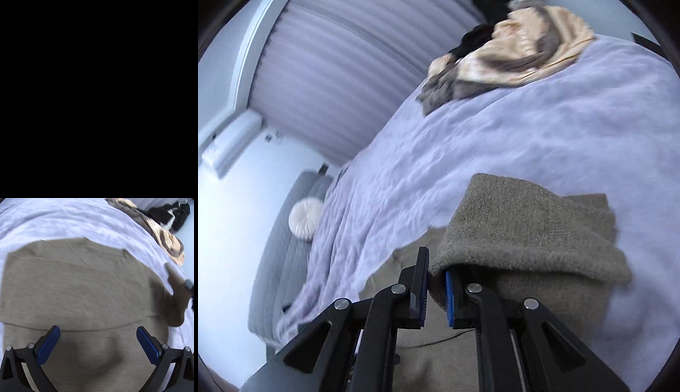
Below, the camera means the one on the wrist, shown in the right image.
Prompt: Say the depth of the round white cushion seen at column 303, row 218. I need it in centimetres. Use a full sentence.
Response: From the lens, the round white cushion seen at column 303, row 218 is about 115.5 centimetres away.

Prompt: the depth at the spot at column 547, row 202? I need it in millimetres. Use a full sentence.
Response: In this image, the depth of the spot at column 547, row 202 is roughly 126 millimetres.

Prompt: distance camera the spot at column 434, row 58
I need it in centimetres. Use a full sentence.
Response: From the lens, the spot at column 434, row 58 is about 111.1 centimetres away.

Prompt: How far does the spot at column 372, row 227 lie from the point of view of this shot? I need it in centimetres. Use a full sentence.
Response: Relative to the camera, the spot at column 372, row 227 sits at a depth of 55.8 centimetres.

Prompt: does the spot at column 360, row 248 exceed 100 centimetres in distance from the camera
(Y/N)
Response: N

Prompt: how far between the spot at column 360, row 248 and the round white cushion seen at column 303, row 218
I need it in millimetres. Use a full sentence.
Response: The distance of the spot at column 360, row 248 from the round white cushion seen at column 303, row 218 is about 901 millimetres.

